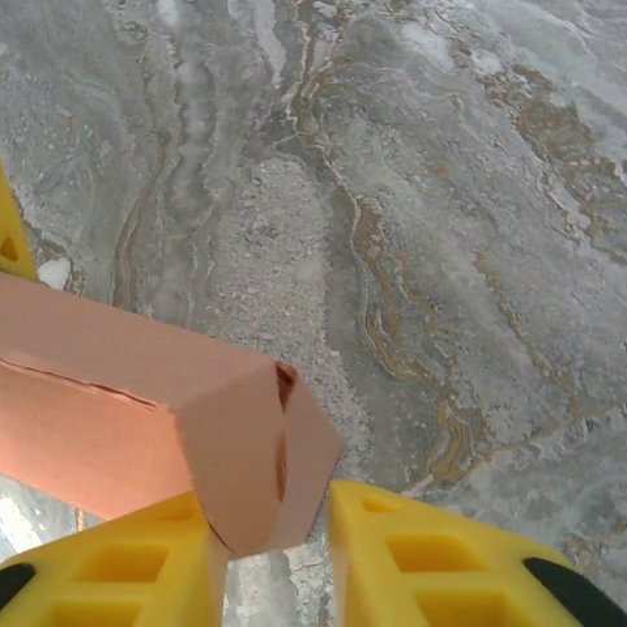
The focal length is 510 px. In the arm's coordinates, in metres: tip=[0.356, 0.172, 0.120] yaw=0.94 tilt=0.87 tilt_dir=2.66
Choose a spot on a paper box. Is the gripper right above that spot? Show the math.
Paper box: at (50, 393)
Going straight down, the gripper lands at: (278, 507)
Gap right in the image ~ -0.037 m
Gap up in the image ~ 0.019 m
Image right, in the arm's axes = (cos(yaw), sin(yaw)) = (cos(0.94), sin(0.94)) = (0.590, 0.808)
Image up, in the arm's axes = (-sin(yaw), cos(yaw)) = (-0.808, 0.590)
Move = gap right * image right + gap up * image up = -0.037 * (0.590, 0.808) + 0.019 * (-0.808, 0.590) = (-0.037, -0.019) m
New position = tip + move = (0.356, 0.172) + (-0.037, -0.019) = (0.319, 0.153) m
Length of the move = sqrt((-0.037)**2 + (-0.019)**2) = 0.042 m
Lined up (within 0.02 m)? 0.042 >= 0.02, so no
